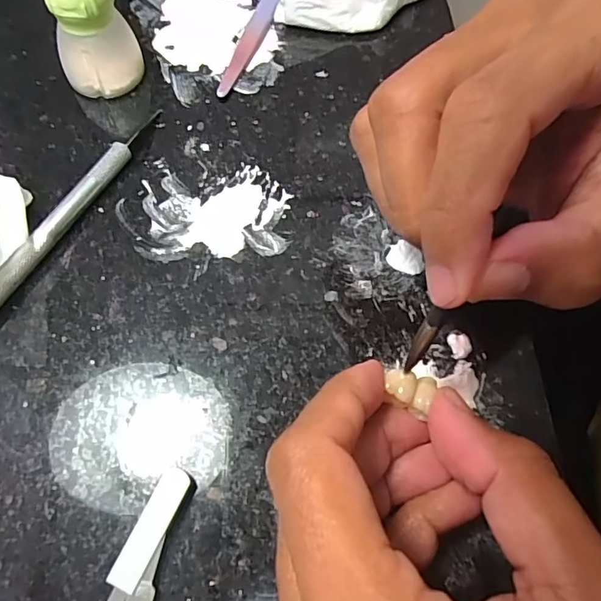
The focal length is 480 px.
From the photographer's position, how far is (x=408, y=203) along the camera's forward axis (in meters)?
0.124

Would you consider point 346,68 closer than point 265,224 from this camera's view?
No

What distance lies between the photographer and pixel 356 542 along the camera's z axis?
0.084 metres

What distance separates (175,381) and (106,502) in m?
0.041

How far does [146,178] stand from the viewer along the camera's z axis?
19.1cm

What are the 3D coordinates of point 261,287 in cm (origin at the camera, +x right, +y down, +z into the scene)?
(-1.4, -0.5, 17.2)

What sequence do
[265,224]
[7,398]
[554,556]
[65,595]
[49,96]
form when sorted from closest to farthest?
[554,556], [65,595], [7,398], [265,224], [49,96]

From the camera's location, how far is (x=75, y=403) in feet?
0.493

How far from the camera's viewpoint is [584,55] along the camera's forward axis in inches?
4.34

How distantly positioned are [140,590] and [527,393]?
13.0 cm

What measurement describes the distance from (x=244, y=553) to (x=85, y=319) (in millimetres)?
92

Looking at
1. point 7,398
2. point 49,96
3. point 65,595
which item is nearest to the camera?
point 65,595

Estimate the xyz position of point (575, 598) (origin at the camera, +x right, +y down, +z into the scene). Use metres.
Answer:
(0.052, 0.056, 0.093)

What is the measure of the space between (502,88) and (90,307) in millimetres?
138

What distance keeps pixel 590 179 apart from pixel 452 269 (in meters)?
0.052

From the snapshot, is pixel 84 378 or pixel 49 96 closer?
pixel 84 378

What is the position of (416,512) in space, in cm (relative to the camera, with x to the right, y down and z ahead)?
(3.1, 5.8, 13.1)

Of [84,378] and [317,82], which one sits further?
[317,82]

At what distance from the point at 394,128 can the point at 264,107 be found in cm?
10.5

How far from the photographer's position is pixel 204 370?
15.7cm

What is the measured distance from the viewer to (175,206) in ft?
0.608

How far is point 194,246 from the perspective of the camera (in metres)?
0.178

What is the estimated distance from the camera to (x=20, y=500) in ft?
0.448
